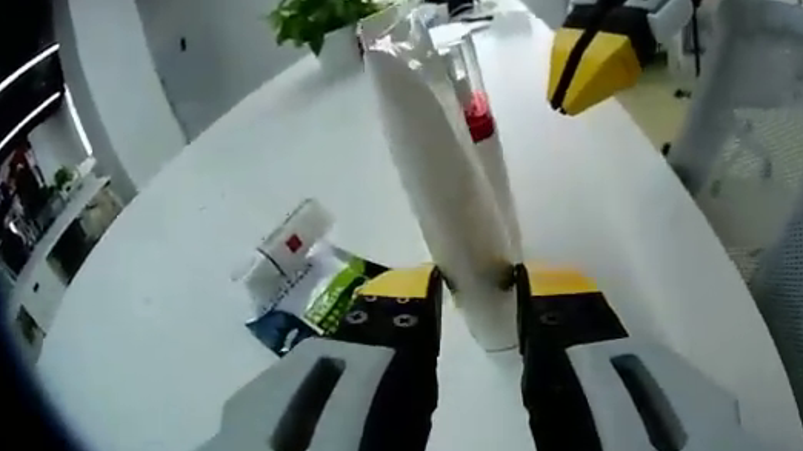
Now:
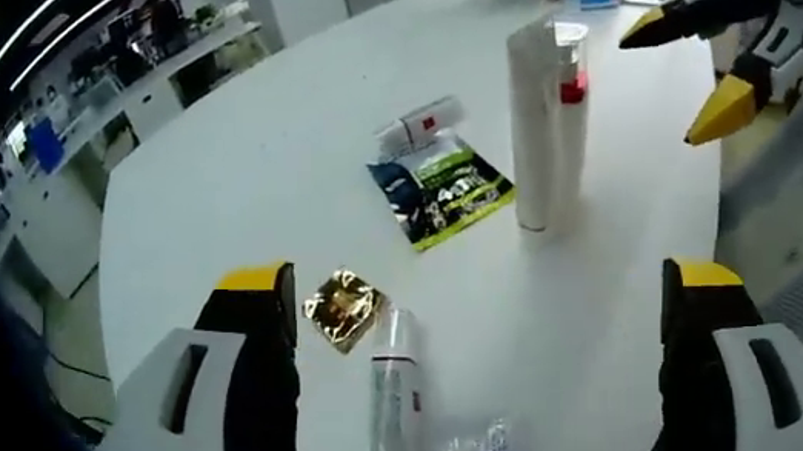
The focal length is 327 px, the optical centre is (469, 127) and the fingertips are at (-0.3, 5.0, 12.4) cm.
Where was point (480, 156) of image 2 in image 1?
[373, 262]
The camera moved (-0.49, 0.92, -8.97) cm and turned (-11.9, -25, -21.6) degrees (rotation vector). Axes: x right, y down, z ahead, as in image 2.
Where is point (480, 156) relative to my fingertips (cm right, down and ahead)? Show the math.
In image 1: (373, 262)
Lens distortion: too large to triangulate
Depth ≈ 36.4 cm
Right of the camera = (x − centre x) × depth ÷ focal length = (480 − 469) × 36.4 ÷ 327 = 1.2 cm
Down from the camera = (y − centre y) × depth ÷ focal length = (156 − 127) × 36.4 ÷ 327 = 3.2 cm
From the fingertips = (right, down, depth) − fingertips = (1.2, 3.2, 36.4) − (-0.3, 5.0, 12.4) = (1.5, -1.8, 24.0) cm
If I closed now, would that point be between the fingertips? no
